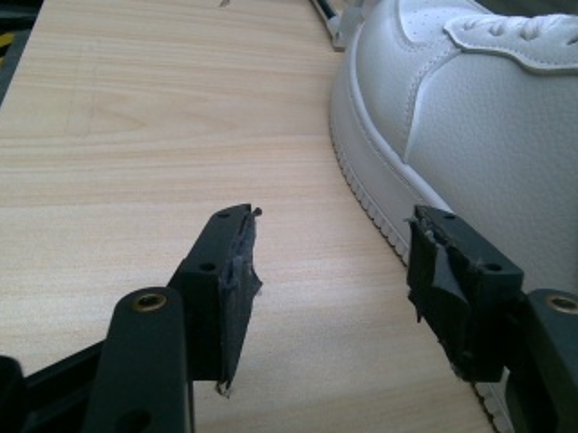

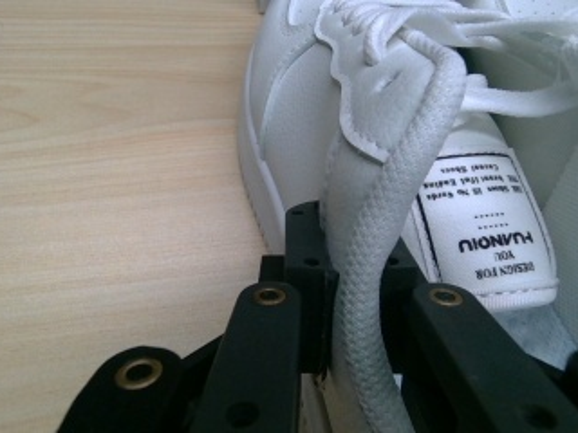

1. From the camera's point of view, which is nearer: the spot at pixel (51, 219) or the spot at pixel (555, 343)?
the spot at pixel (555, 343)
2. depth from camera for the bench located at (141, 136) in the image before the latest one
about 6.9 in
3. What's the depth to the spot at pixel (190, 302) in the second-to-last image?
about 2.8 in
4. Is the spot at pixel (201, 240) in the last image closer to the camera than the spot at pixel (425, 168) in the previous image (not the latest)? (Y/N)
N
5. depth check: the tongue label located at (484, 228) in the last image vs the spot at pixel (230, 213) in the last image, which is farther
the spot at pixel (230, 213) in the last image
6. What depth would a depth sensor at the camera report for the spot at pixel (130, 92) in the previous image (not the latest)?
about 7.6 in
